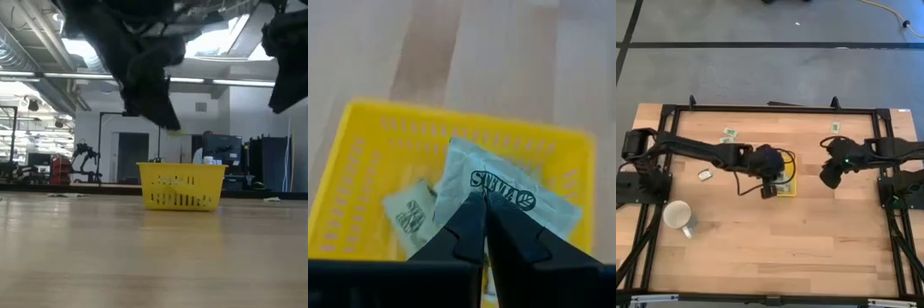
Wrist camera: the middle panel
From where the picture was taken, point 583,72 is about 248 millimeters away.
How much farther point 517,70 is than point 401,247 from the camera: 54 millimeters.
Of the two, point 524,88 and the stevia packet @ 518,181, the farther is point 524,88.
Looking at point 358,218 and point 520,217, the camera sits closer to point 520,217.
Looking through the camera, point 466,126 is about 176 millimeters away.
